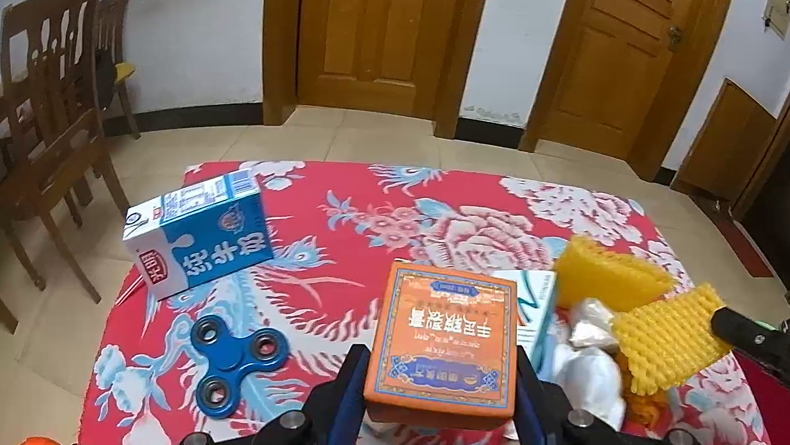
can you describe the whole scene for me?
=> a gripper is holding up an orange box over a table covered in a red floral cloth. a blue and white carton, a blue fidget spinner and some yellow textured items are on the table too. behind it there are wooden doors, white walls and a pale tiled floor.
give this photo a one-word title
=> tabletop
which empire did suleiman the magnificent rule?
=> suleiman the magnificent ruled the ottoman empire.
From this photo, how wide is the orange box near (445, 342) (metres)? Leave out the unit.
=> 0.043
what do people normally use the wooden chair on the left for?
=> sitting on
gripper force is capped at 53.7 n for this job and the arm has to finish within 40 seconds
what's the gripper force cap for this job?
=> the gripper force is capped at 53.7 n.
